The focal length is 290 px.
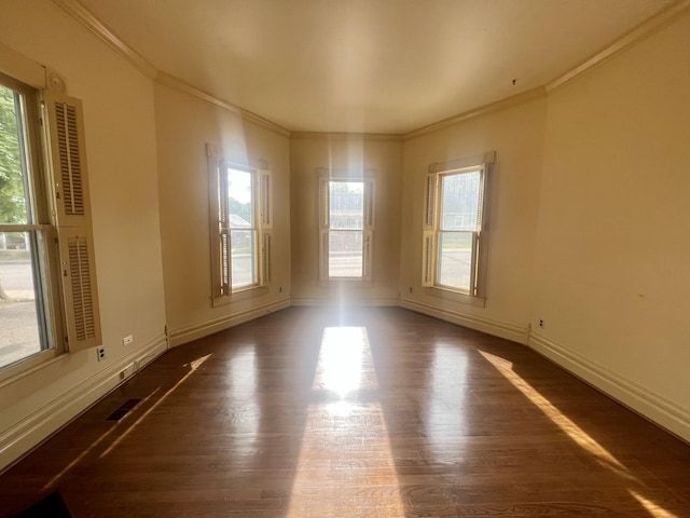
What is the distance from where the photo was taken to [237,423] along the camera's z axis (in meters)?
1.97

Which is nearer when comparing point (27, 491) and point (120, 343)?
point (27, 491)

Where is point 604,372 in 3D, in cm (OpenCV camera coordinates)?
(210, 92, 238)

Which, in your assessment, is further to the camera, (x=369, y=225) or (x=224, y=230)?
(x=369, y=225)

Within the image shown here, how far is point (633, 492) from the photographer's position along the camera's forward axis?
58.1 inches

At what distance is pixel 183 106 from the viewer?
10.0 ft

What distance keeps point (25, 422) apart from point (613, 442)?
138 inches

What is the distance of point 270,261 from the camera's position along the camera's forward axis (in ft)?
14.1

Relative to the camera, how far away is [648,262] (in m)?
2.07

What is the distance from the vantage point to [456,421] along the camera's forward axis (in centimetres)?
201

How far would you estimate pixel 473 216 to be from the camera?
12.3ft

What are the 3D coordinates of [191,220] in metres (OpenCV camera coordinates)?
(-1.68, -0.42, 3.22)

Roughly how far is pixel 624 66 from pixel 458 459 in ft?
9.86

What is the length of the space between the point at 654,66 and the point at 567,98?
738 millimetres

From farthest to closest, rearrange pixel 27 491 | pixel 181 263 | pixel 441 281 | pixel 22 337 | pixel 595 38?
pixel 441 281
pixel 181 263
pixel 595 38
pixel 22 337
pixel 27 491

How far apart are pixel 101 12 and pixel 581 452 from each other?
4166 millimetres

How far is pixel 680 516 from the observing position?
1349mm

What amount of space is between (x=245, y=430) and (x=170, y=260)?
77.2 inches

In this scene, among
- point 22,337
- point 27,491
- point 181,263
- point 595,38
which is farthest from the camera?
point 181,263

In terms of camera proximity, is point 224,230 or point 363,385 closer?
point 363,385

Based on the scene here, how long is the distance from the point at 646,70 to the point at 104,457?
4268 millimetres

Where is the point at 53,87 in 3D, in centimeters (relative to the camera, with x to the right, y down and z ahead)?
(-177, -104, 179)

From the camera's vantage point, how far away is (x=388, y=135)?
177 inches
